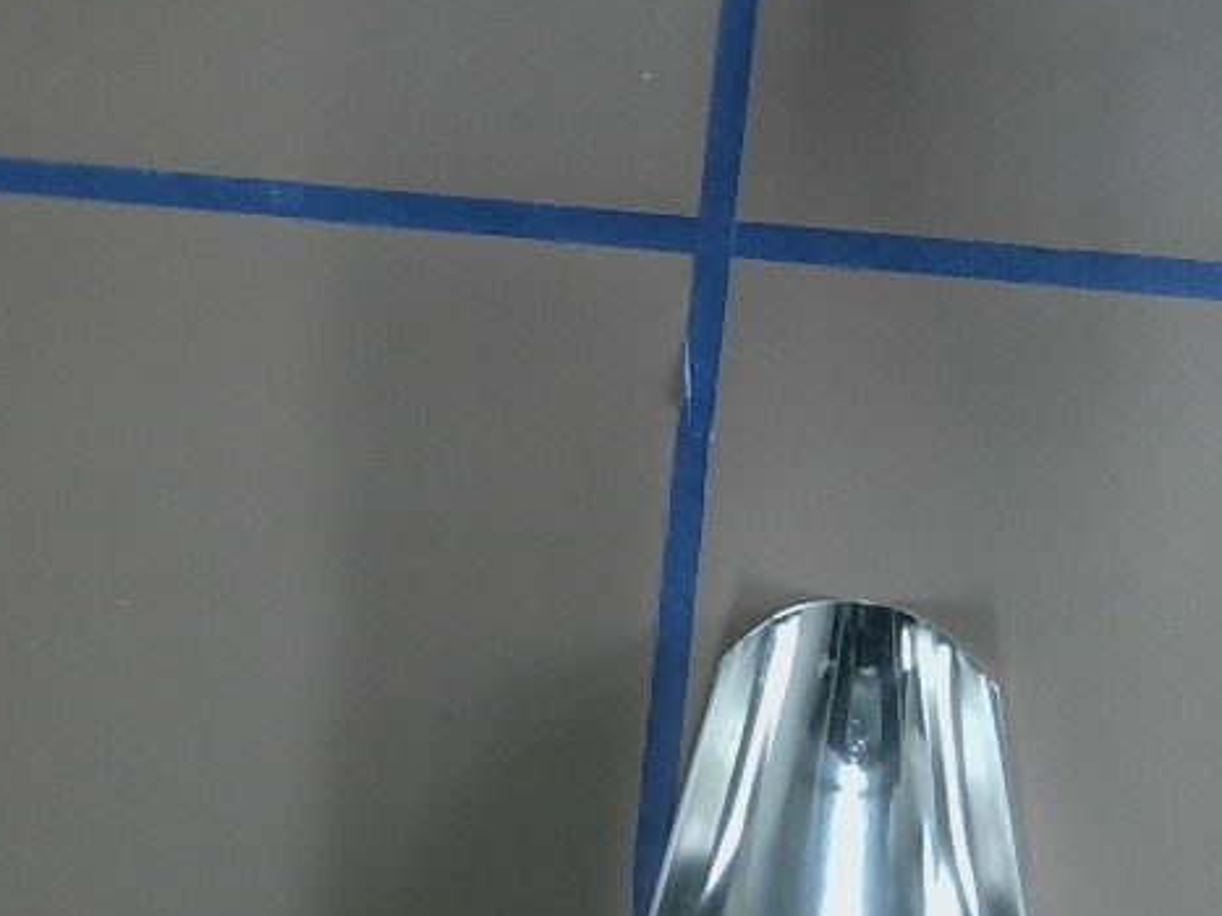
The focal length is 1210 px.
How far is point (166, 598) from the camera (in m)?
0.341
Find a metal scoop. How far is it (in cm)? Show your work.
Position in the image: (841, 844)
Endpoints: (673, 827), (1016, 827)
Size in pixels = 1016 - 673 = 343 px
True size ~ 8.7 cm
Depth = focal length * true size / size in pixels = 1210 * 8.7 / 343 = 30.7 cm
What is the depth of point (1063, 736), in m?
0.321
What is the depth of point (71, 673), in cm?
34.4
